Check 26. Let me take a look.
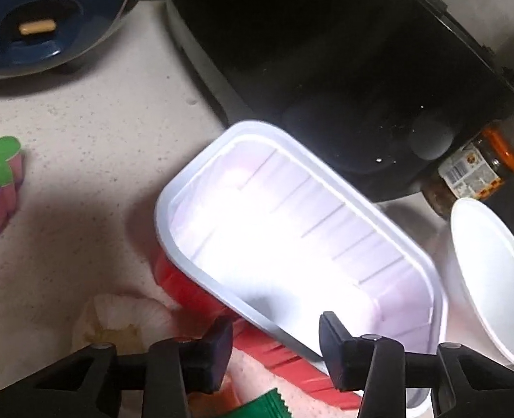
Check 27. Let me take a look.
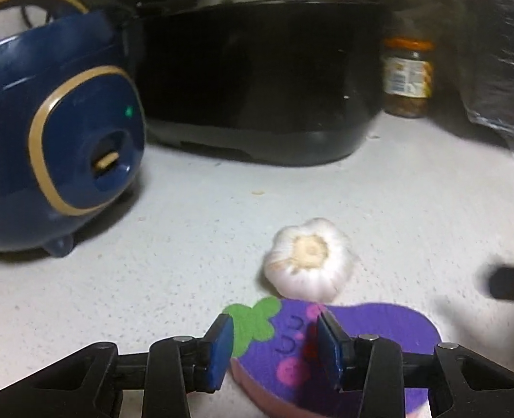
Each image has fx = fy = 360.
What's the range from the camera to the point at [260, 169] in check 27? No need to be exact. 38 cm.
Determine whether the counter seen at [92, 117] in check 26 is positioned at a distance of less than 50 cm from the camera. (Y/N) Y.
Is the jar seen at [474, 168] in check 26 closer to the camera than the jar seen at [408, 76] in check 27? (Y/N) Y.
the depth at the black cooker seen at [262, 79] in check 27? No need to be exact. 33 cm.
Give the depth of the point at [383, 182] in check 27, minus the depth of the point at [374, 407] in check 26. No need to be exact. 27 cm.
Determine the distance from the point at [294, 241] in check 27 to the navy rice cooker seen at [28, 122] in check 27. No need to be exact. 19 cm.
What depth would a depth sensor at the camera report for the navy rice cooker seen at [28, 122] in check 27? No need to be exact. 20 cm.
